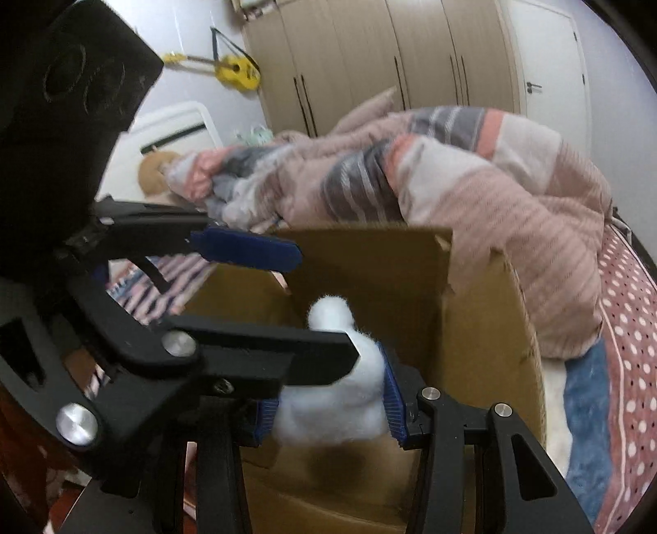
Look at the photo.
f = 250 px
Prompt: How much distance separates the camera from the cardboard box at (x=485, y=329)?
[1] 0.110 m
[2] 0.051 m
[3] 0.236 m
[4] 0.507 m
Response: 1

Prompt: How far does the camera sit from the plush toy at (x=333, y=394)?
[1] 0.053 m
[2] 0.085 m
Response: 2

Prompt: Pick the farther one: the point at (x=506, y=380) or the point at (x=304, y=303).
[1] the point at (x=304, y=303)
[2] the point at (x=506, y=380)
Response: 1

